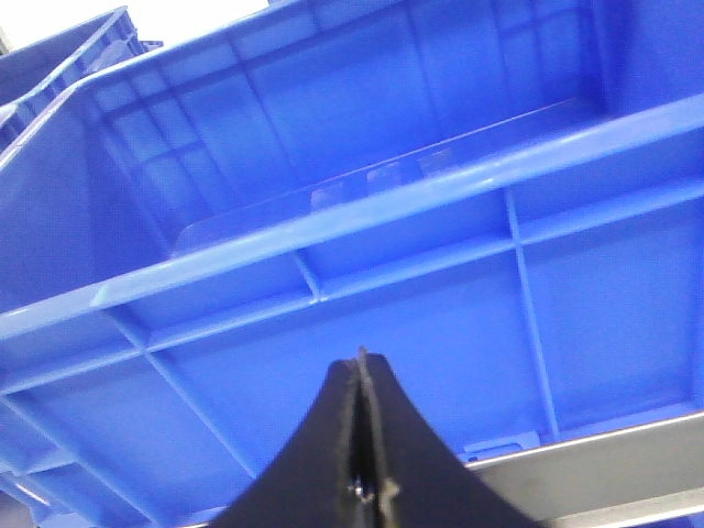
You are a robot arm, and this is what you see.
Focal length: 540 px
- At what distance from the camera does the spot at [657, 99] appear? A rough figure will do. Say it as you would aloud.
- thirteen inches
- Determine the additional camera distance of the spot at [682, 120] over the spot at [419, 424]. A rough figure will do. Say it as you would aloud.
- two inches
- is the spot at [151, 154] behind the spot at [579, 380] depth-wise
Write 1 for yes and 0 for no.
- 1
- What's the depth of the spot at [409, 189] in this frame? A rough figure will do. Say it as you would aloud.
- six inches
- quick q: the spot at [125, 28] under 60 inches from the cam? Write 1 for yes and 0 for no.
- 1
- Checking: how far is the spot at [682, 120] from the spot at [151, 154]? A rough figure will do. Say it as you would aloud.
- sixteen inches
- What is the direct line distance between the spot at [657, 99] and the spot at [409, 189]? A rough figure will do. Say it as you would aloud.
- ten inches
